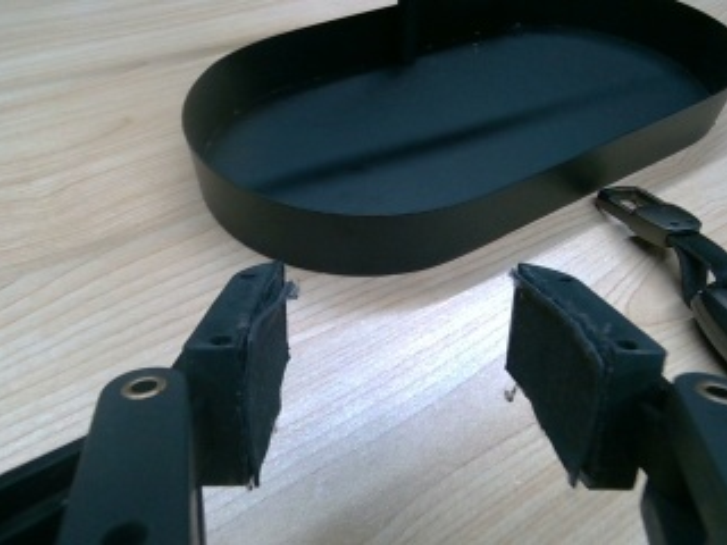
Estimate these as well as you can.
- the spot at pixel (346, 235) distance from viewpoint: 17 centimetres
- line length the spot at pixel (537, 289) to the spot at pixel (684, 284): 12 centimetres
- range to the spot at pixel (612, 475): 7 centimetres
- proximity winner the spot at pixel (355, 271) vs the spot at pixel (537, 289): The spot at pixel (537, 289)
